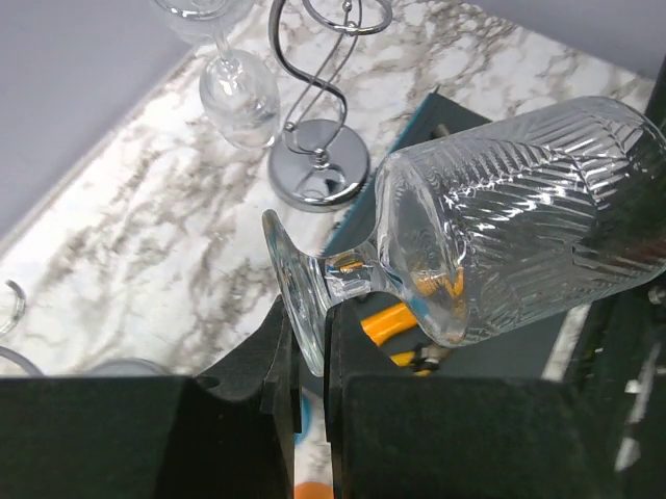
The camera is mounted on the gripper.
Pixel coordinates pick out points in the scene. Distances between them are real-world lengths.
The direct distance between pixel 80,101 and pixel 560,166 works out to 64.0 cm.
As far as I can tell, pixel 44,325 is 51.2 cm from the camera.
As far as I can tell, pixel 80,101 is 55.9 cm from the camera.
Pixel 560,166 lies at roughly 11.0 cm from the camera.
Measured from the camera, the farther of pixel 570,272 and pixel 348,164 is pixel 348,164.
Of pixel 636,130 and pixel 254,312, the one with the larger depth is pixel 254,312.
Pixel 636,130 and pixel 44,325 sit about 61.8 cm from each other.
